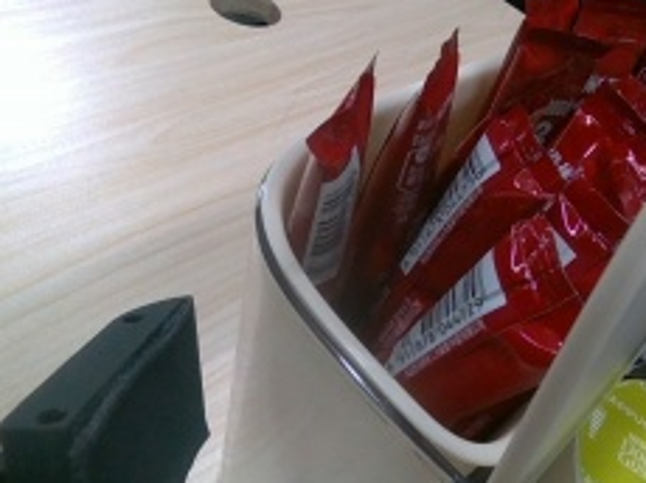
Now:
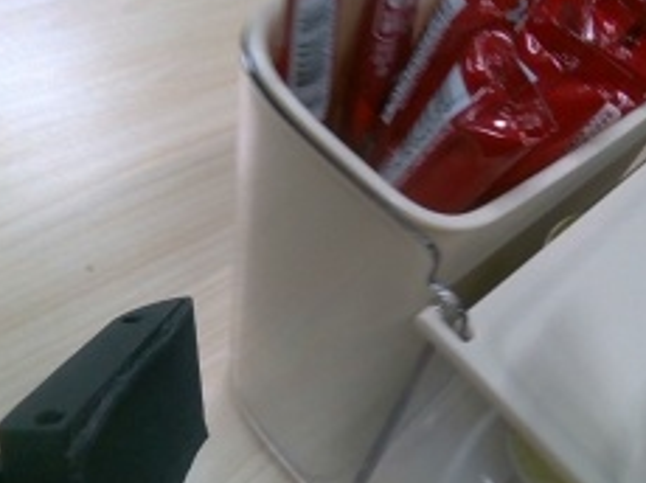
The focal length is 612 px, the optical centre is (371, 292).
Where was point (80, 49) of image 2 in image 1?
[69, 105]
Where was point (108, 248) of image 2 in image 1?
[91, 336]
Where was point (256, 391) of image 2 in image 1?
out of view
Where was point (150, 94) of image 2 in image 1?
[142, 157]
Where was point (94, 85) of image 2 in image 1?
[83, 147]
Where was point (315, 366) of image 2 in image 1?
out of view
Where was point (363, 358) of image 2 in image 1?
out of view
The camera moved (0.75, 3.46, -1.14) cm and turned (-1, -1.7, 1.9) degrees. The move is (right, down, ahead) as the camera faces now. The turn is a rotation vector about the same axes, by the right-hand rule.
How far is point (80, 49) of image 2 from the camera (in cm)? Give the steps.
In image 1: (69, 105)
Lens distortion: small
Without the rotation = (69, 105) rotated by (1, 1.7, -1.9) degrees = (84, 106)
Parallax in y = 106 - 49 = 57 px
Pixels from centre = 106 - 292 = -186 px
Depth = (focal length · move down - pixels from centre · move ahead) / parallax = (612 · 3.46 - (-186) · (-1.14)) / 57 = (2117.52 - 212.04) / 57 = 1905.48 / 57 = 33.4 cm
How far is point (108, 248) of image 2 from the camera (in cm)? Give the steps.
In image 1: (91, 336)
Lens distortion: small
Without the rotation = (91, 336) rotated by (1, 1.7, -1.9) degrees = (114, 334)
Parallax in y = 334 - 248 = 86 px
Pixels from centre = 334 - 292 = 42 px
Depth = (focal length · move down - pixels from centre · move ahead) / parallax = (612 · 3.46 - 42 · (-1.14)) / 86 = (2117.52 - (-47.88)) / 86 = 2165.4 / 86 = 25.2 cm
